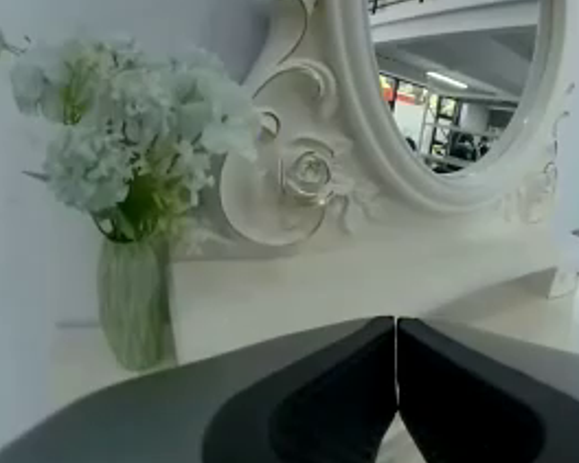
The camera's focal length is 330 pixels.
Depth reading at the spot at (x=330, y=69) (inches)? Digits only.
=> 11.6
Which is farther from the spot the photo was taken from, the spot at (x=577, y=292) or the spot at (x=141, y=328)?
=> spot at (x=577, y=292)
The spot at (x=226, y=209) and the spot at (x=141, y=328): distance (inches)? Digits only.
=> 4.9
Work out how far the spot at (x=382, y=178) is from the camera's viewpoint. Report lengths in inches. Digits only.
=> 14.6
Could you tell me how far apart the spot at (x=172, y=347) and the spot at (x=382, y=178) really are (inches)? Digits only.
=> 10.9
